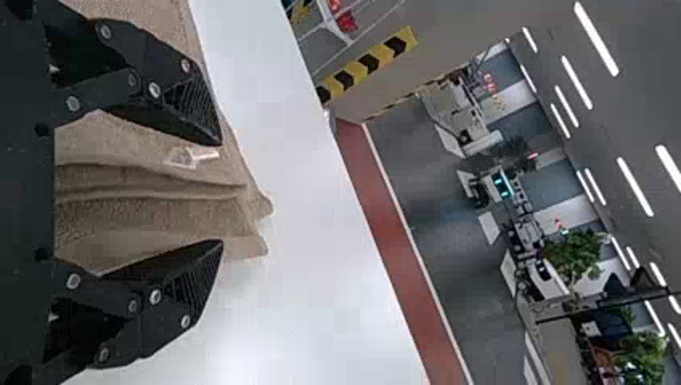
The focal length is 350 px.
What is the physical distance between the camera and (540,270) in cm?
635.1

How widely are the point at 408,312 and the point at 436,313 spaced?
439 mm

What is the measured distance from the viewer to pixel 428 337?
253.6 cm

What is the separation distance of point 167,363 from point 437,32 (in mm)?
2224

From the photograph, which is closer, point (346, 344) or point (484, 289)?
point (346, 344)

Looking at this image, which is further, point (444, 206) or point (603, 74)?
point (603, 74)

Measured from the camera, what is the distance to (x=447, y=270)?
137.02 inches

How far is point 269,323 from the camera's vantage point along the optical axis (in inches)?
10.73

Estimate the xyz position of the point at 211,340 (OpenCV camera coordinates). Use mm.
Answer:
(-88, 99, 228)

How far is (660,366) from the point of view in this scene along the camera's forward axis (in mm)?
8902

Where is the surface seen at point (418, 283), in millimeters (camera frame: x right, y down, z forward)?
(578, 734, 2773)

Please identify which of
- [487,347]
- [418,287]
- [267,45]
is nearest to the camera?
[267,45]

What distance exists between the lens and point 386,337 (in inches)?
15.71

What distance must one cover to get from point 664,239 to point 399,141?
600.0 cm

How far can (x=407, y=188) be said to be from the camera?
352.0 centimetres

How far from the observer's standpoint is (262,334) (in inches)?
10.37

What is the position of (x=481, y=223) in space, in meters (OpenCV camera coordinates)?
(2.401, 0.581, 6.178)

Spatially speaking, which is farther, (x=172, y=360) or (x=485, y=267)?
(x=485, y=267)

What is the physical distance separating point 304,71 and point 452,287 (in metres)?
3.279

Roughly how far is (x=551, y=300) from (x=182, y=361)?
6458 mm

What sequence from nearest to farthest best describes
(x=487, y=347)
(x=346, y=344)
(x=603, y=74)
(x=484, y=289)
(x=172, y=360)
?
(x=172, y=360), (x=346, y=344), (x=487, y=347), (x=484, y=289), (x=603, y=74)

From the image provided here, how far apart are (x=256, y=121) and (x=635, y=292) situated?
21.251 ft

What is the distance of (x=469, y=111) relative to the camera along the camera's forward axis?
7949 mm
